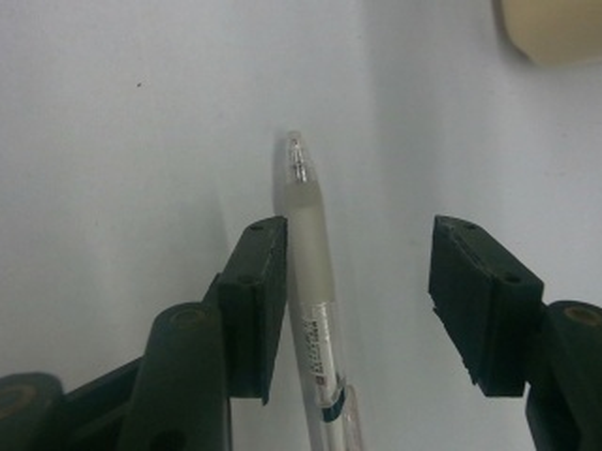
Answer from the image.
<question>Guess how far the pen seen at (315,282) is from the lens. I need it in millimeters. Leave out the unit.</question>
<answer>125</answer>
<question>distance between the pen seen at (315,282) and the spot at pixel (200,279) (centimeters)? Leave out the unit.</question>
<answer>3.8</answer>
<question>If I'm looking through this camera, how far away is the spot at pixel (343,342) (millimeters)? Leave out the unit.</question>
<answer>148</answer>
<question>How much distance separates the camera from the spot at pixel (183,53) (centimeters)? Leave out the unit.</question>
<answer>12.4</answer>
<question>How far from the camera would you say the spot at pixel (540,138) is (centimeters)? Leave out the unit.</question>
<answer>15.5</answer>
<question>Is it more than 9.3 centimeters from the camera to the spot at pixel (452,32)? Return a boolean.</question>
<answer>True</answer>
